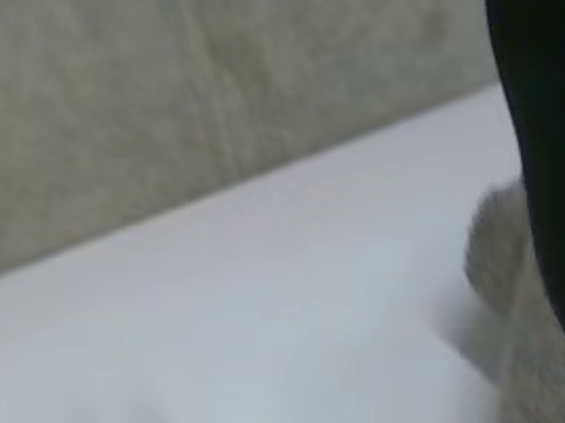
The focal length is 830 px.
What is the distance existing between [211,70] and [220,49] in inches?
0.72

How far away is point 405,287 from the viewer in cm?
47.0

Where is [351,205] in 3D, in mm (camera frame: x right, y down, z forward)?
(47, -5, 603)

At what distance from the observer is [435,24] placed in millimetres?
740

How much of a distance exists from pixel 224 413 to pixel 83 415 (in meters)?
0.081

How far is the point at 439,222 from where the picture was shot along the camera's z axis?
0.538 meters

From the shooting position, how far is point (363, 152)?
69.6 cm

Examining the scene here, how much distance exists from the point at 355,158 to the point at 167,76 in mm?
168

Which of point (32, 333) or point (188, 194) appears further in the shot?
point (188, 194)

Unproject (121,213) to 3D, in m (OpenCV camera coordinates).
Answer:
(-0.134, 0.002, 0.677)

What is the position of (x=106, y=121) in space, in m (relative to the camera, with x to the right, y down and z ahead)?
(-0.142, -0.073, 0.653)

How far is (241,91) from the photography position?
0.689 m

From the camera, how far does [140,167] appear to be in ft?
2.207

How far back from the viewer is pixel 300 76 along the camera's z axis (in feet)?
2.312

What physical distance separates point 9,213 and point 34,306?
10.4cm

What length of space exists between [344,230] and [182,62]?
207 millimetres

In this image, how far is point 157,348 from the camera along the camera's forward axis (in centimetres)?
47.1

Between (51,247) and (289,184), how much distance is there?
200 millimetres

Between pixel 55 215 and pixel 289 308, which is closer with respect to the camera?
pixel 289 308

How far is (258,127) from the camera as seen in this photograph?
703mm
